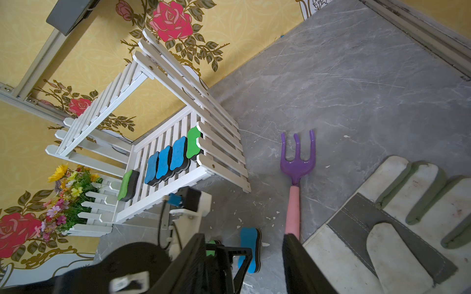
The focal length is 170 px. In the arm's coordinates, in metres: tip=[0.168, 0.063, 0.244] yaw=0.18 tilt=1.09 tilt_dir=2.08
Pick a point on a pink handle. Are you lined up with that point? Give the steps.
Pink handle: at (293, 224)
Where the gripper would land if lowered vertically: (316, 249)
Gap right in the image ≈ -0.029 m
Gap up in the image ≈ 0.037 m
Image right, in the arm's axes = (cos(yaw), sin(yaw)) = (cos(0.18), sin(0.18)) = (0.984, 0.179)
Image up, in the arm's axes = (-sin(yaw), cos(yaw)) = (-0.179, 0.984)
Move = gap right * image right + gap up * image up = -0.029 * (0.984, 0.179) + 0.037 * (-0.179, 0.984) = (-0.035, 0.031) m
Goal = tip + move = (0.168, 0.063) + (-0.035, 0.031) = (0.133, 0.094) m
Distance to move = sqrt((-0.035)^2 + 0.031^2) = 0.047 m
Lined up (within 0.02 m)? 0.047 >= 0.02, so no
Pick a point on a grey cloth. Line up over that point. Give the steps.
Grey cloth: at (352, 224)
Where the gripper would land if lowered vertically: (316, 249)
Gap right in the image ≈ 0.060 m
Gap up in the image ≈ 0.033 m
Image right, in the arm's axes = (cos(yaw), sin(yaw)) = (cos(0.18), sin(0.18)) = (0.984, 0.179)
Image up, in the arm's axes = (-sin(yaw), cos(yaw)) = (-0.179, 0.984)
Move = gap right * image right + gap up * image up = 0.060 * (0.984, 0.179) + 0.033 * (-0.179, 0.984) = (0.053, 0.043) m
Goal = tip + move = (0.168, 0.063) + (0.053, 0.043) = (0.221, 0.106) m
Distance to move = sqrt(0.053^2 + 0.043^2) = 0.068 m
Already lined up (within 0.02 m)? 0.068 >= 0.02, so no
